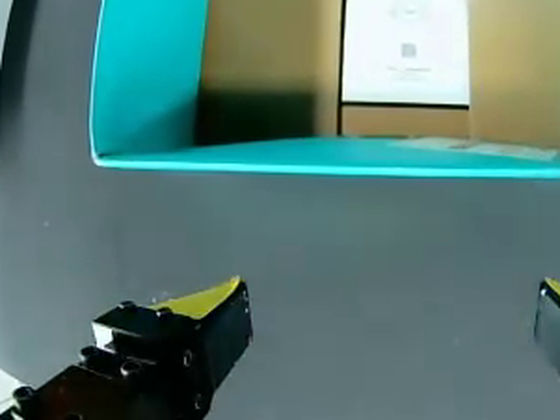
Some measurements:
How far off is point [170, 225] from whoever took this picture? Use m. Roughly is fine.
roughly 0.41 m
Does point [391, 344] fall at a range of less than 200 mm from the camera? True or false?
false
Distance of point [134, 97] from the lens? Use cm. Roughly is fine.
roughly 27 cm
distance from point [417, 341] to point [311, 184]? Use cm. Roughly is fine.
roughly 18 cm
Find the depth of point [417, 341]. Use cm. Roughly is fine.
roughly 36 cm
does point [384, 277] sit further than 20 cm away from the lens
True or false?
true
